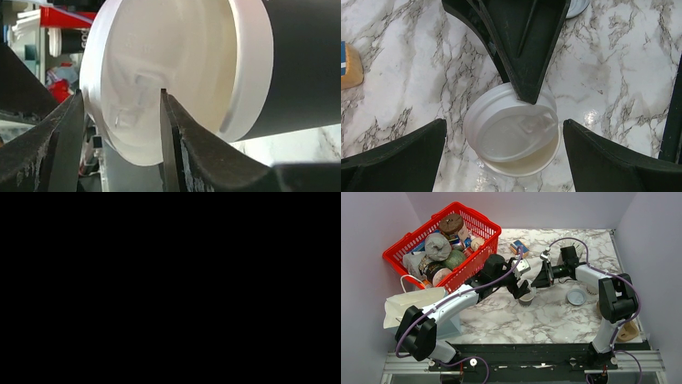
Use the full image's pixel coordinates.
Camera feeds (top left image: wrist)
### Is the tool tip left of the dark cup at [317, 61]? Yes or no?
yes

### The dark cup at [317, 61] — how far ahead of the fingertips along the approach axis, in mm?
11 millimeters from the fingertips.

